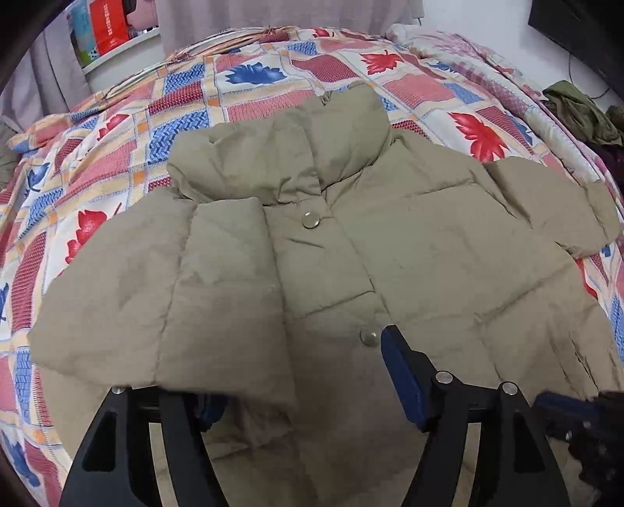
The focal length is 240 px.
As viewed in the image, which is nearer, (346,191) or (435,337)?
(435,337)

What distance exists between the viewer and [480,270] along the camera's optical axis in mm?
165

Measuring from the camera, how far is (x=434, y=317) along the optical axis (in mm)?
150

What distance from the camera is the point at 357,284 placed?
167 millimetres

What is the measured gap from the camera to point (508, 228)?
0.182 metres

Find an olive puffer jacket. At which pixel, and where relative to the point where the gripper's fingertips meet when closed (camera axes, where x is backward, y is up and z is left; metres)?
(429, 249), offset (-0.047, 0.049, -0.092)

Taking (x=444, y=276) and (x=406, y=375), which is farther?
(x=444, y=276)

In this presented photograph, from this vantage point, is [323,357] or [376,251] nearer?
[323,357]

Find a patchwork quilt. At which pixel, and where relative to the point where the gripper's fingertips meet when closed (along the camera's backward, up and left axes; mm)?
(272, 70), offset (-228, 428, 83)

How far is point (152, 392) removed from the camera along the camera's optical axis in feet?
0.210

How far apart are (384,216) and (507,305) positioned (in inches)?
5.21

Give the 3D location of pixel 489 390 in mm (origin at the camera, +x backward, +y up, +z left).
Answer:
(-65, -47, -67)

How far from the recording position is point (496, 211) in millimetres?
192

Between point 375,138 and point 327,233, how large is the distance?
0.369 feet

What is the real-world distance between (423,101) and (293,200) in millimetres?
337

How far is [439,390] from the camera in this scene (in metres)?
0.067

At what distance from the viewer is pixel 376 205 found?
0.201 m

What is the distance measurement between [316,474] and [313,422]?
34mm

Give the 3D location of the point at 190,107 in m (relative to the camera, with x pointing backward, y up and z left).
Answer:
(-0.284, 0.254, 0.197)

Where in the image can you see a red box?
[113,27]
